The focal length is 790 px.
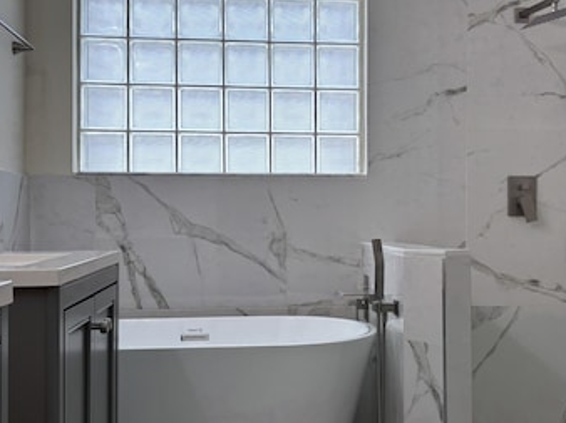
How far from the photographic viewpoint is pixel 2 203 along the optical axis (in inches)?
120

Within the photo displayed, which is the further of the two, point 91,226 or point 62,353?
point 91,226

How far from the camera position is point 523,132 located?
3.46 meters

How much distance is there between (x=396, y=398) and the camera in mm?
2744

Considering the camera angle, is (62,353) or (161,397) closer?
(62,353)

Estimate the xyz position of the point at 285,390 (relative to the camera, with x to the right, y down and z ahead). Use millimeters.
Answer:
(11, 618, 2718)

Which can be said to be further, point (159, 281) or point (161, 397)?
point (159, 281)

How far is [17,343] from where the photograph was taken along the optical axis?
1566 mm

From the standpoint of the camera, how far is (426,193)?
136 inches

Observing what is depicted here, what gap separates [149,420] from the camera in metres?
2.73

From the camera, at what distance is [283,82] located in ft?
11.6

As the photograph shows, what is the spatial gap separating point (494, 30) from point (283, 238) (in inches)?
52.0

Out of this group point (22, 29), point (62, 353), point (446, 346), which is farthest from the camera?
point (22, 29)

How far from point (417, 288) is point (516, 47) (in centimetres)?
145

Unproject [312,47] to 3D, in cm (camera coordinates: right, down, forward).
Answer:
(13, -74, 354)

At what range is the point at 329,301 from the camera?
342 cm

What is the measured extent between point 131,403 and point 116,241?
2.90ft

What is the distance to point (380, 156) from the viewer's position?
346 centimetres

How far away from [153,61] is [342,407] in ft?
5.65

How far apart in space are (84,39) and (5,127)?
23.5 inches

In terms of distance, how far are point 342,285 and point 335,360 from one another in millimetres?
725

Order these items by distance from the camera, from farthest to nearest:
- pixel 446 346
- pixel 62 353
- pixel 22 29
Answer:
1. pixel 22 29
2. pixel 446 346
3. pixel 62 353

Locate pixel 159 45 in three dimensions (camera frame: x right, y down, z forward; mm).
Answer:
(-537, -729, 3508)
